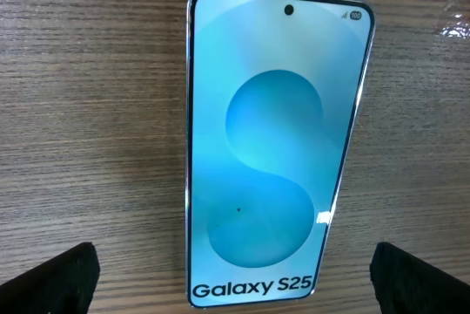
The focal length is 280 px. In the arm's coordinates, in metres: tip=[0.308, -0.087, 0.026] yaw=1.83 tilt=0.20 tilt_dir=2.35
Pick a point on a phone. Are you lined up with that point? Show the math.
Phone: pixel (278, 51)
Where the gripper would land: (222, 210)
Gap right in the image ≈ 0.021 m
Gap up in the image ≈ 0.066 m
Image right, in the arm's axes = (cos(yaw), sin(yaw)) = (cos(1.83), sin(1.83)) = (-0.256, 0.967)
Image up, in the arm's axes = (-sin(yaw), cos(yaw)) = (-0.967, -0.256)
Move = gap right × image right + gap up × image up = 0.021 × (-0.256, 0.967) + 0.066 × (-0.967, -0.256) = (-0.069, 0.003) m
New position = tip + move = (0.308, -0.087) + (-0.069, 0.003) = (0.239, -0.084) m
Length of the move = √((-0.069)² + 0.003²) = 0.069 m
Lined up (within 0.02 m)? 0.069 ≥ 0.02, so no
